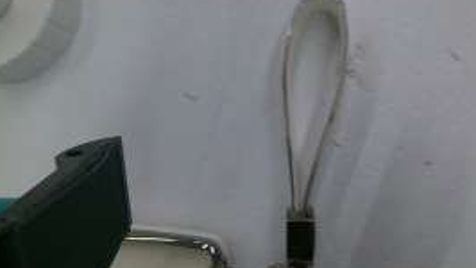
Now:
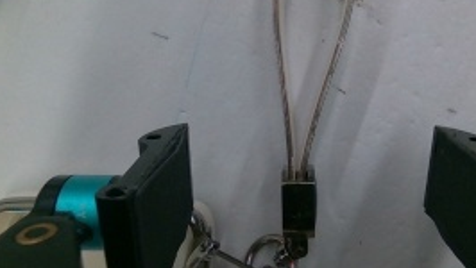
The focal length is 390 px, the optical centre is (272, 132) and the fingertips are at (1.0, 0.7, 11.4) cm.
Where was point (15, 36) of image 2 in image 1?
[71, 94]
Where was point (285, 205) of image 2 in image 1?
[289, 239]
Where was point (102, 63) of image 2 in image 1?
[141, 117]
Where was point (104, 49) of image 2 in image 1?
[143, 106]
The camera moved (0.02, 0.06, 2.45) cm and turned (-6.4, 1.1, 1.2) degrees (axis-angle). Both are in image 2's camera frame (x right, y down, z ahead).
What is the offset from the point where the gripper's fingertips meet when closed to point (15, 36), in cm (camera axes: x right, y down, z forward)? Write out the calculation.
Match in image 1: (71, 94)
Lens distortion: small
Without the rotation = (71, 94) rotated by (6.4, -1.1, -1.2) degrees = (57, 53)
Shift in x = 57 − 15 = 42 px
Pixels from centre = 57 − 272 = -215 px
Depth = (focal length × move right − pixels from centre × move ahead) / shift = (390 × 0.02 − (-215) × 2.45) / 42 = (7.8 − (-526.75)) / 42 = 534.55 / 42 = 12.7 cm
Right of the camera ≈ -8.5 cm
Down from the camera ≈ -3.2 cm
Offset = (right, down, depth) − fingertips = (-8.5, -3.2, 12.7) − (1.0, 0.7, 11.4) = (-9.5, -3.9, 1.3) cm
Between the fingers? no
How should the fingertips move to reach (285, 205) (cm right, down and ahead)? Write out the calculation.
Match in image 1: (289, 239)
Lens distortion: small
Without the rotation = (289, 239) rotated by (6.4, -1.1, -1.2) degrees = (283, 193)
Shift in y = 193 − 205 = -12 px
Pixels from centre = 193 − 132 = 61 px
Depth = (focal length × move down − pixels from centre × move ahead) / shift = (390 × 0.06 − 61 × 2.45) / (-12) = (23.4 − 149.45) / (-12) = -126.05 / (-12) = 10.5 cm
Right of the camera = (x − centre x) × depth / focal length = (285 − 272) × 10.5 / 390 = 0.3 cm
Down from the camera = (y − centre y) × depth / focal length = (205 − 132) × 10.5 / 390 = 2.0 cm
Offset = (right, down, depth) − fingertips = (0.3, 2.0, 10.5) − (1.0, 0.7, 11.4) = (-0.7, 1.3, -0.9) cm
Between the fingers? yes
